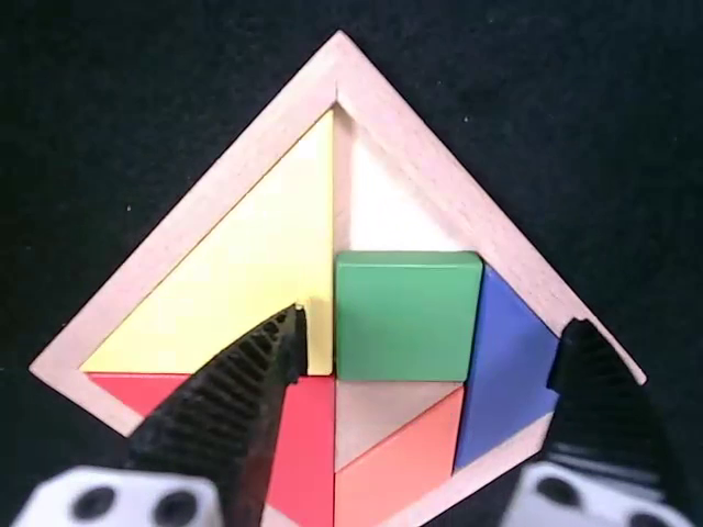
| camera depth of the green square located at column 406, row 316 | 13cm |
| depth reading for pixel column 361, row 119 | 12cm |
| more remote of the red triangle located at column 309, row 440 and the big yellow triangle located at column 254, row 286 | The red triangle |
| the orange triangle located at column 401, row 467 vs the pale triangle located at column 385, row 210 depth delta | 3cm |
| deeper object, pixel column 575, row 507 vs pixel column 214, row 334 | Pixel column 214, row 334 |
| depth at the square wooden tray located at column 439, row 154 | 12cm |
